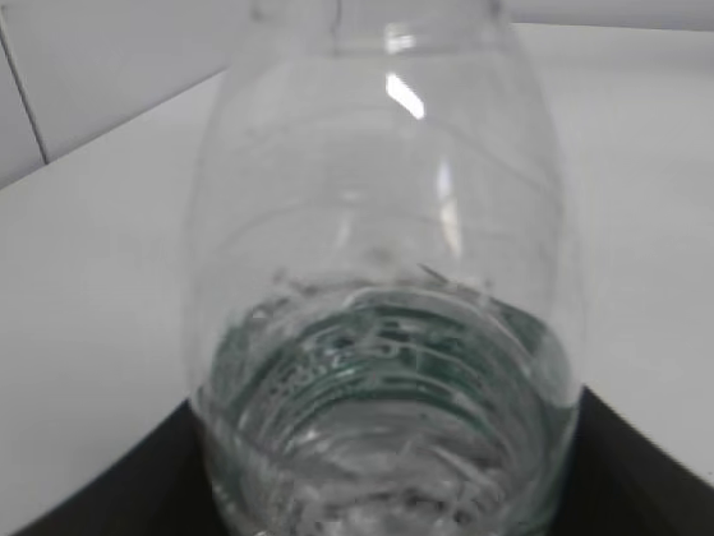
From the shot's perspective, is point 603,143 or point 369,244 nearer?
point 369,244

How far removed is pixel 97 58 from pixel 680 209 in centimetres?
36.9

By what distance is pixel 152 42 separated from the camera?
0.463m

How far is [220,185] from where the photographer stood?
35.3cm

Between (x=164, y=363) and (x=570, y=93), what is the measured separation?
1.093ft

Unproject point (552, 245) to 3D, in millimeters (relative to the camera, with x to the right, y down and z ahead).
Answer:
(90, -10, 286)

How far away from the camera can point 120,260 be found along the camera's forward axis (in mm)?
304

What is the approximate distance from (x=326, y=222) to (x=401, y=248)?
4.4 cm

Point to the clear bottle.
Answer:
(376, 271)

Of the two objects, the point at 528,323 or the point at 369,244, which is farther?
the point at 369,244

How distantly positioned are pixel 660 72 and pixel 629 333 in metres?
0.308

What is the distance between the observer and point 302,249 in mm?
295

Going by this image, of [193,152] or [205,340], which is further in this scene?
[193,152]

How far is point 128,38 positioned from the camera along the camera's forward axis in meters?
0.442

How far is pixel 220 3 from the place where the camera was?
0.522m

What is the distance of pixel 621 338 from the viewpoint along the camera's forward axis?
23.3 centimetres

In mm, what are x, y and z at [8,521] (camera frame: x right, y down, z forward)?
(-104, 75, 196)

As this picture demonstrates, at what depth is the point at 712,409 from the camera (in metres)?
0.204
